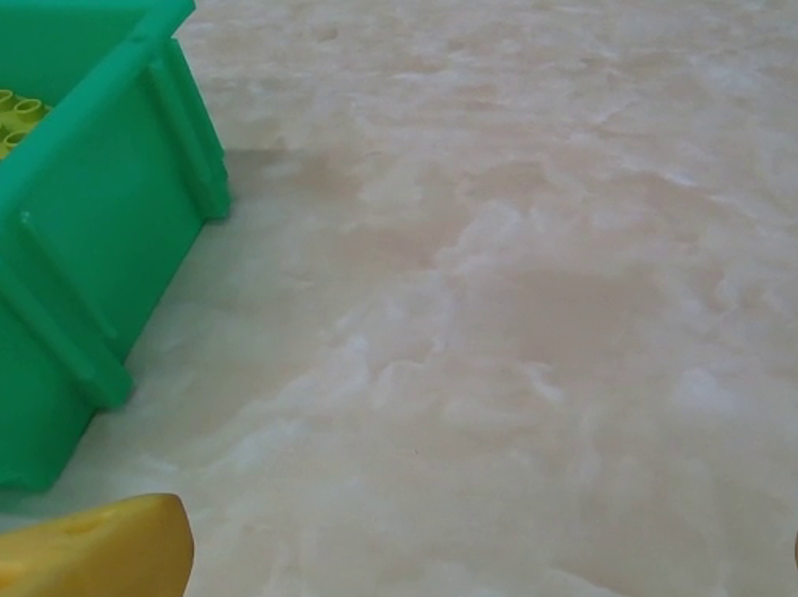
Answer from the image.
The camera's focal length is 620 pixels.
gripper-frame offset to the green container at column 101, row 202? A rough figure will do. left 119 millimetres, then up 16 millimetres, then forward 112 millimetres
